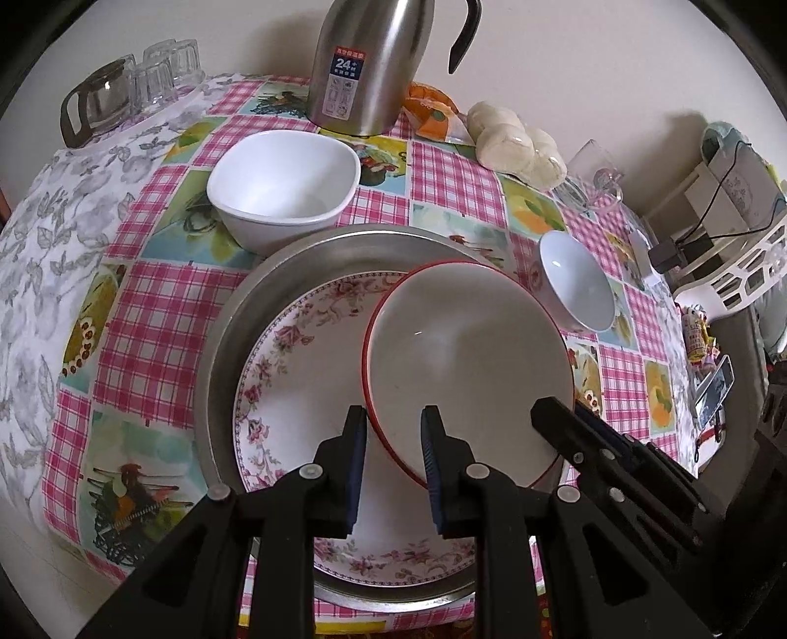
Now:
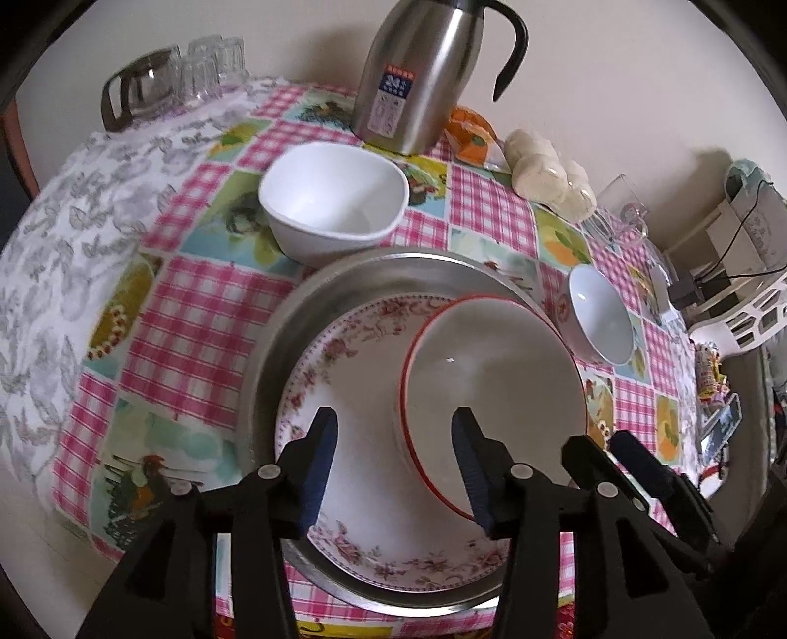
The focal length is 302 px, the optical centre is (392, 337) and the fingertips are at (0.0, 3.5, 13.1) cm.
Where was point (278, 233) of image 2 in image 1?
[230, 226]
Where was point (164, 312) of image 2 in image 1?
[128, 319]
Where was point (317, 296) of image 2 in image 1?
[267, 284]
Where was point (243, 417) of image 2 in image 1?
[199, 415]
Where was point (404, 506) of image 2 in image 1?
[378, 495]
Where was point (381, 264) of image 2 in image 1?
[333, 244]
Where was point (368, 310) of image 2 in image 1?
[319, 293]
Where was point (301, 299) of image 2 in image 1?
[250, 288]
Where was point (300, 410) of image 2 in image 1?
[257, 403]
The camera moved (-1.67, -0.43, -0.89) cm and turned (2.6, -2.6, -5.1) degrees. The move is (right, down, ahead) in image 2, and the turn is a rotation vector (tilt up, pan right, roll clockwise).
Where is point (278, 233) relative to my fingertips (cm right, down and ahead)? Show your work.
Match in image 1: (230, 226)
Lens distortion: too large to triangulate
Estimated depth ≈ 20.0 cm
Right of the camera ≈ -8.3 cm
Down from the camera ≈ -7.6 cm
Offset = (right, down, depth) − fingertips = (-8.3, -7.6, 20.0) − (0.0, 3.5, 13.1) = (-8.3, -11.1, 6.9) cm
Between the fingers? no
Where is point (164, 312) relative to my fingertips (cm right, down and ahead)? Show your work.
Match in image 1: (128, 319)
Lens distortion: too large to triangulate
Estimated depth ≈ 18.9 cm
Right of the camera ≈ -18.1 cm
Down from the camera ≈ -2.0 cm
Offset = (right, down, depth) − fingertips = (-18.1, -2.0, 18.9) − (0.0, 3.5, 13.1) = (-18.1, -5.5, 5.8) cm
Between the fingers? no
